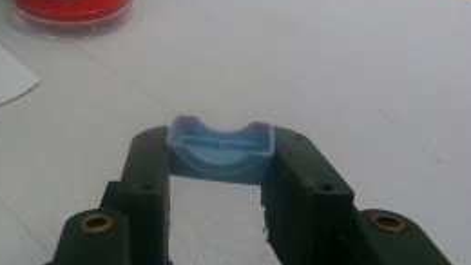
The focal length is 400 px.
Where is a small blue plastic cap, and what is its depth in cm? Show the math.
Position in the image: (223, 157)
Edge pixels: (166, 146), (273, 154)
Span in pixels = √((273 − 166)² + (154 − 146)²) = 107 px
Real span ≈ 2.2 cm
Distance = focal length × real span ÷ span in pixels = 400 × 2.2 ÷ 107 = 8.2 cm
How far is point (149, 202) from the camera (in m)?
0.06
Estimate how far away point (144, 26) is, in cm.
26.0
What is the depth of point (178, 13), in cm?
27.4
